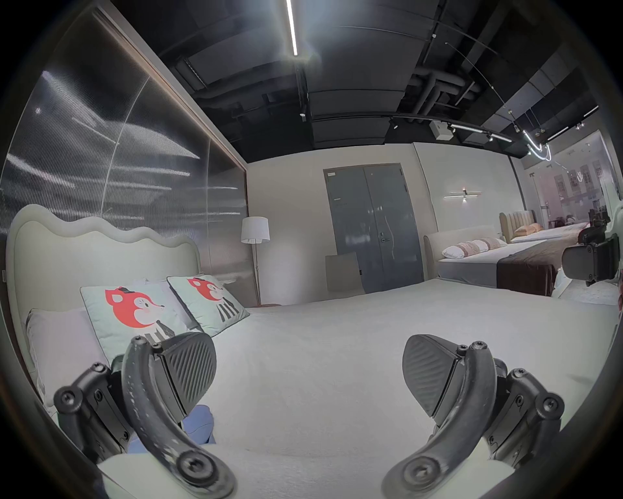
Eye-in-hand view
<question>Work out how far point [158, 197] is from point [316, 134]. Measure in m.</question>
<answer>2.49 m</answer>
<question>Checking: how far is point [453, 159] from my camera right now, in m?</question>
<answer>2.85 m</answer>
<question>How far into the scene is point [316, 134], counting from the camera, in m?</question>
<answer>2.64 m</answer>
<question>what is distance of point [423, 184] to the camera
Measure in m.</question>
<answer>2.89 m</answer>
